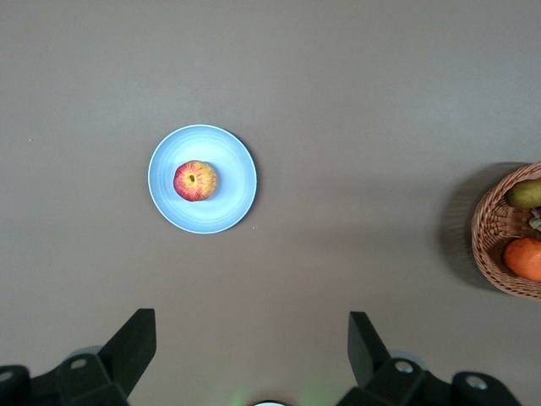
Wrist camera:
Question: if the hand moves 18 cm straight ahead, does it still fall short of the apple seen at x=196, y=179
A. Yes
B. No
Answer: A.

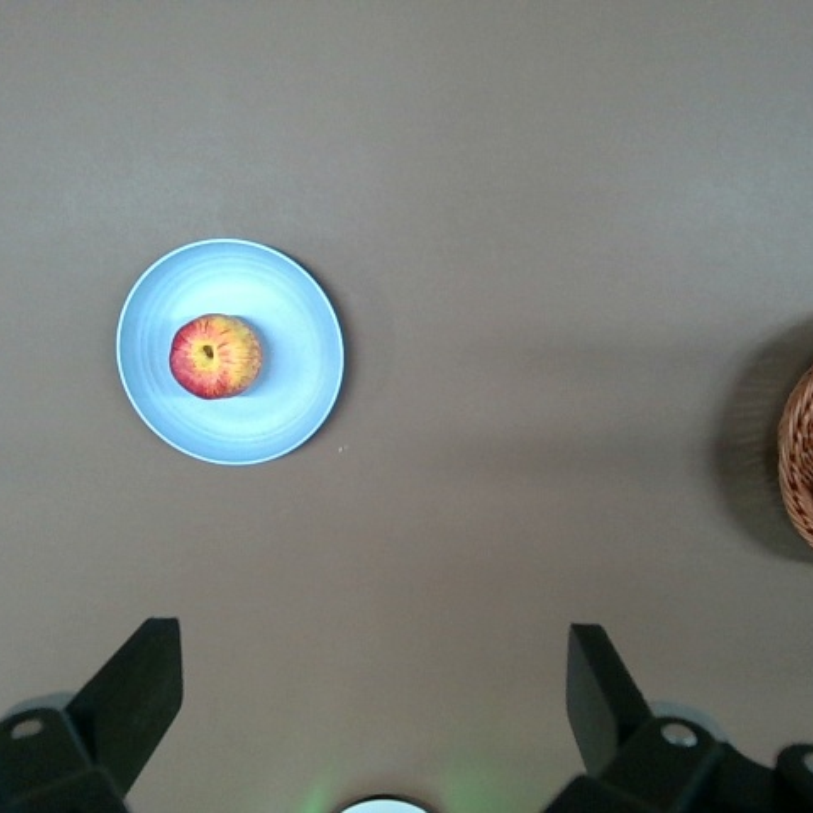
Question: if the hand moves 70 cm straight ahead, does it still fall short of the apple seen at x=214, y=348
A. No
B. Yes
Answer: A.

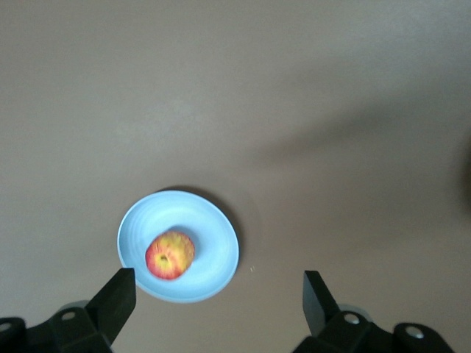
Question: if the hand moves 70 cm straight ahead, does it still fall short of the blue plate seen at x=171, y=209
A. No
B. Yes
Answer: A.

